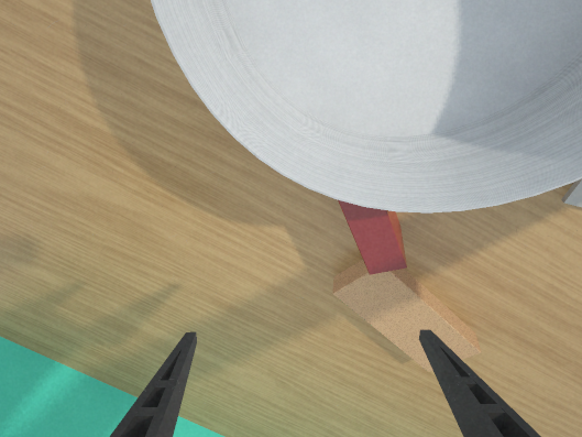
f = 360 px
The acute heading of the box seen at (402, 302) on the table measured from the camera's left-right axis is 43°.
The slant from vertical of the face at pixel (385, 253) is 90°.
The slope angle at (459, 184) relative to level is 90°.
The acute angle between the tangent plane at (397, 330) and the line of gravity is 90°.
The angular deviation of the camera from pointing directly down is 36°.
